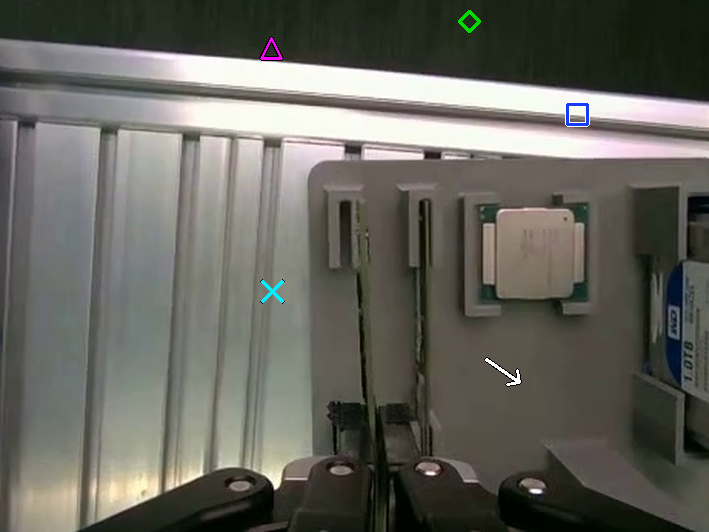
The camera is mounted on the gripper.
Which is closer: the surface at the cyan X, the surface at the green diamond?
the surface at the cyan X
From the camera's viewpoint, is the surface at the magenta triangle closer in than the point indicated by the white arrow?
no
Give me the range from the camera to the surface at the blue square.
30.1 cm
